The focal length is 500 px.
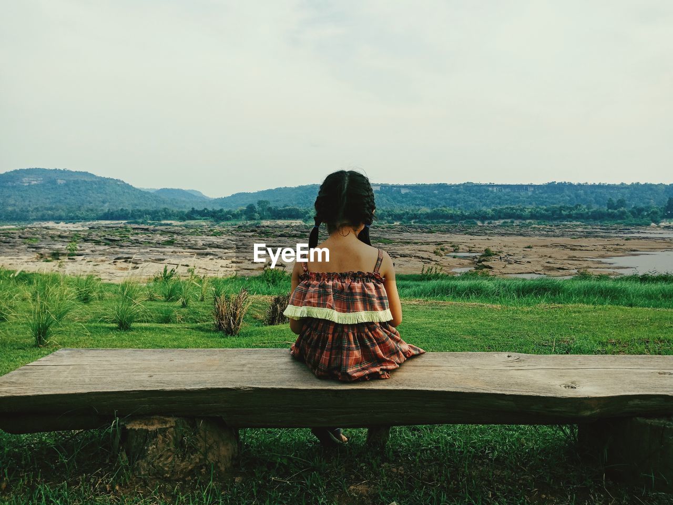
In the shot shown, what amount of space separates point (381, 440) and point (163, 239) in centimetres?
3356

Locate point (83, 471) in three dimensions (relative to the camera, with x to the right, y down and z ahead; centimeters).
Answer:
(-133, 115, 263)

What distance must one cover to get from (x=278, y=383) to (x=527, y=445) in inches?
62.1

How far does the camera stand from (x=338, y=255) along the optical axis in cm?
270

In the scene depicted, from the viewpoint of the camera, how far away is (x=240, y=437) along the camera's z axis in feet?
9.55

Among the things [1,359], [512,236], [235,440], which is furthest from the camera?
[512,236]

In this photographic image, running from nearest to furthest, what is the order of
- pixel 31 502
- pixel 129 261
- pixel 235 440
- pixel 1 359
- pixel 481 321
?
1. pixel 31 502
2. pixel 235 440
3. pixel 1 359
4. pixel 481 321
5. pixel 129 261

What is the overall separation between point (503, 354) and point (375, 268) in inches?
38.8

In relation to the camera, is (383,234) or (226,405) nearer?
(226,405)

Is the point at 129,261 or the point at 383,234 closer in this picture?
the point at 129,261

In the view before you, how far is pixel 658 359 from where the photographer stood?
2.96 meters

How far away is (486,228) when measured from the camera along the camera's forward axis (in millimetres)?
50656

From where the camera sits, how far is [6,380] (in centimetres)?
266

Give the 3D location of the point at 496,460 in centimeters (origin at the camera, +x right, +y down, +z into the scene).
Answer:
(91, 118, 284)

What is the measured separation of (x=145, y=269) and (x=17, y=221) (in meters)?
60.5

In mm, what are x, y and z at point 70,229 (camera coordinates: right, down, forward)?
(-23010, -1976, 43219)

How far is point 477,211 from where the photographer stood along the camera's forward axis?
208 ft

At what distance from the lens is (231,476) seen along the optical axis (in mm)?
2674

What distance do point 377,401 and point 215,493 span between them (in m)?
0.92

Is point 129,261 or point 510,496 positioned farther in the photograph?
point 129,261

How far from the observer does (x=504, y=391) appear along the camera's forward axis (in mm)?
2410

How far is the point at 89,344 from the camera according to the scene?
5.79 metres

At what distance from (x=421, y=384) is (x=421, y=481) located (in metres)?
0.58
